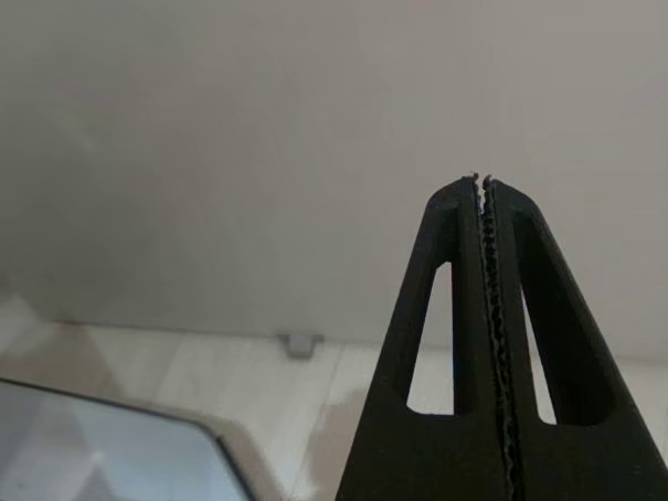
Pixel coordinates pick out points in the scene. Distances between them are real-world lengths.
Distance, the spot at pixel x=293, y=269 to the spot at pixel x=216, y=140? In the real scene, the spot at pixel x=293, y=269 and the spot at pixel x=216, y=140 are separated by 198 mm, point to point.
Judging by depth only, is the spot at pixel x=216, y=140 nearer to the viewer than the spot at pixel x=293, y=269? Yes.
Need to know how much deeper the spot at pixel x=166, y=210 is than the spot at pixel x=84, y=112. Along the optical axis, the spot at pixel x=166, y=210 lies beyond the spot at pixel x=84, y=112 by 106 mm.
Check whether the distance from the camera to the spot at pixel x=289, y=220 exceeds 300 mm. Yes.
